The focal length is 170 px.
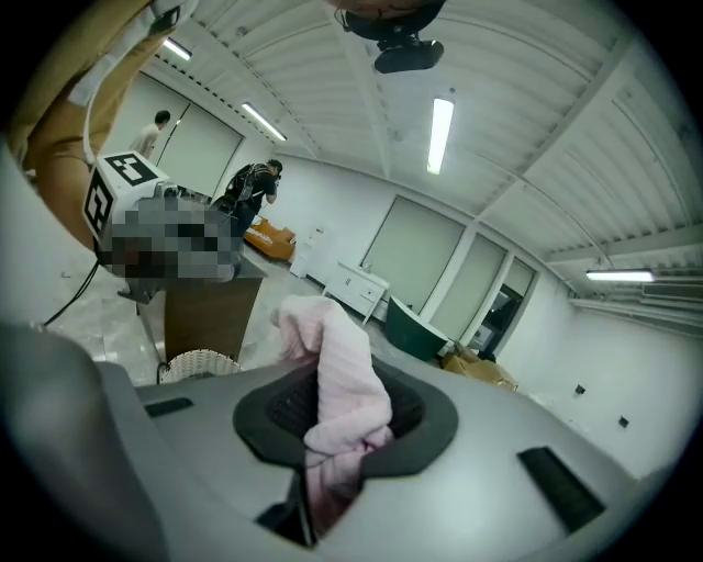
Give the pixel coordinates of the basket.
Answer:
(198, 363)

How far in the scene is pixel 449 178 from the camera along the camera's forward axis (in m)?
2.27

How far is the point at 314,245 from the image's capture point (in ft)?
11.50

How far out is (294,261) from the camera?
3.60m

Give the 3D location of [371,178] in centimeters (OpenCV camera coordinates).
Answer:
(48.0, -220.1, 341.8)

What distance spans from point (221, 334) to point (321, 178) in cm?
414.7

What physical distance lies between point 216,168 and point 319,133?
2.98m

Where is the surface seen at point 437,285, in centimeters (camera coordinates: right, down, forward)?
(167.1, 19.3, 296.9)

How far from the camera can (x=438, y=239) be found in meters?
3.04

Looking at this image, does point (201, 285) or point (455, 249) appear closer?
point (201, 285)

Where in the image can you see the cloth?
(344, 368)

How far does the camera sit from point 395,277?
332.5cm

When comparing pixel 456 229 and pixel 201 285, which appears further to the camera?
pixel 456 229

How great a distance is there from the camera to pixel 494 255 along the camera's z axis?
2.66 m

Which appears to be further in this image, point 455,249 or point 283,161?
point 283,161

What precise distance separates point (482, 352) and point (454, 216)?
2.61 metres

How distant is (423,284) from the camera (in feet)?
10.32

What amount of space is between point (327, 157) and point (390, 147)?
6.126 feet

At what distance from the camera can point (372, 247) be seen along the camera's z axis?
346.8 centimetres
